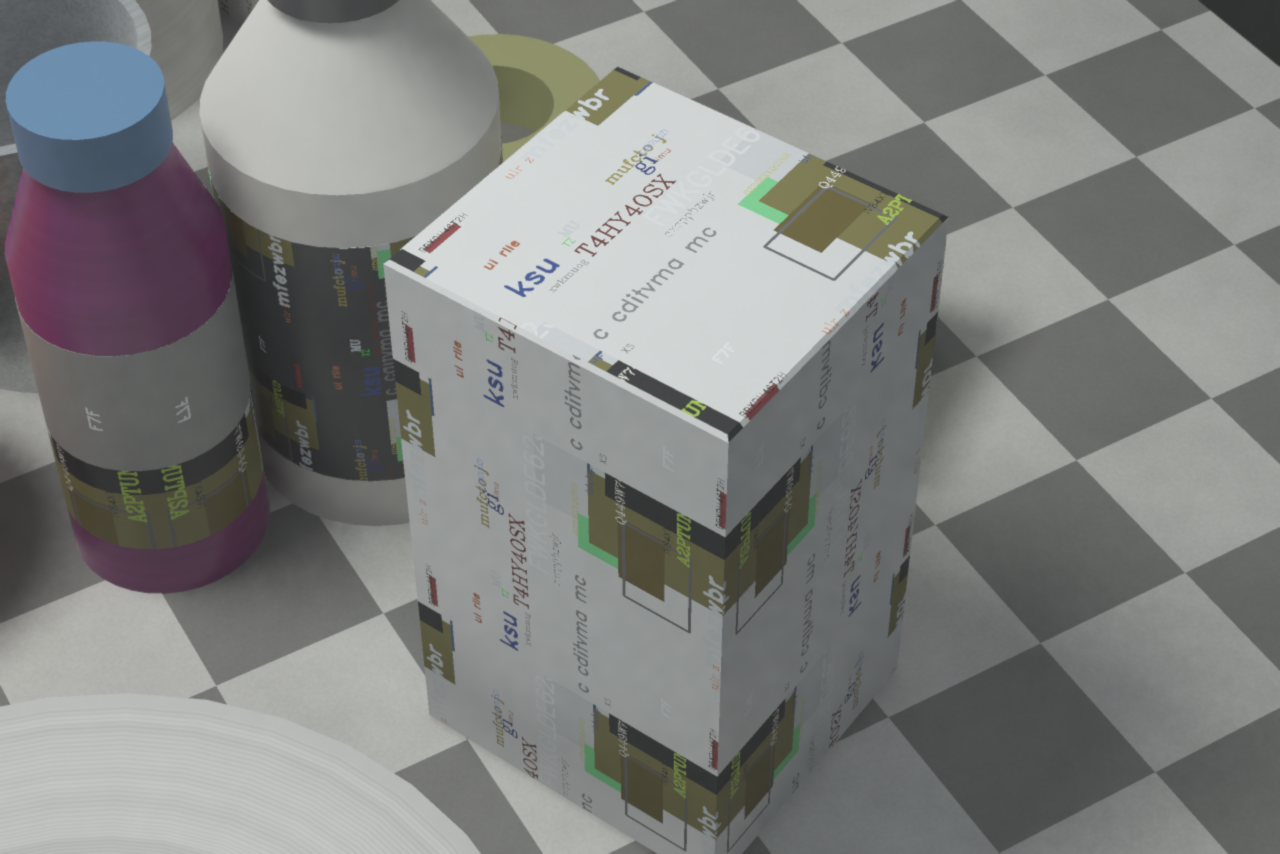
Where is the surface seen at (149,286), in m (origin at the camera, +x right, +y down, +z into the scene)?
(-0.096, -0.028, 0.495)

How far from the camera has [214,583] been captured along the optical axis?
55.8cm

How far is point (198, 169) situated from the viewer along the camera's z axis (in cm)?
65.6

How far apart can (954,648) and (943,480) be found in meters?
0.049

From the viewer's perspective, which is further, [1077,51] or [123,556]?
[1077,51]

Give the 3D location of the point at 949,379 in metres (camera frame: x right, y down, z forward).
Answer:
(0.074, -0.011, 0.602)

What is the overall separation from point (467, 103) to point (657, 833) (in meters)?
0.151

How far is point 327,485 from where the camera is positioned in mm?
563

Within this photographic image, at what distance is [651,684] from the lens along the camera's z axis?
0.470 meters

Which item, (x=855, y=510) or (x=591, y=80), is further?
(x=591, y=80)

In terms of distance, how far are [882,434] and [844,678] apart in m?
0.067

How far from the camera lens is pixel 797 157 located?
0.458 metres

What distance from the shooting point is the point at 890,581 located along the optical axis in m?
0.510

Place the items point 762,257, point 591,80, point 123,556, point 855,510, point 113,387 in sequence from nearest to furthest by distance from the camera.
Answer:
point 762,257 < point 855,510 < point 113,387 < point 123,556 < point 591,80

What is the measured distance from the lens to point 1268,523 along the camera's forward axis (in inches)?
22.44

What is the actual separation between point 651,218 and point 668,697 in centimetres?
9.0

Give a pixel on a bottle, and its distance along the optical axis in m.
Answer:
[132, 325], 0.498 m

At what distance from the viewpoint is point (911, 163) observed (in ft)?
2.156
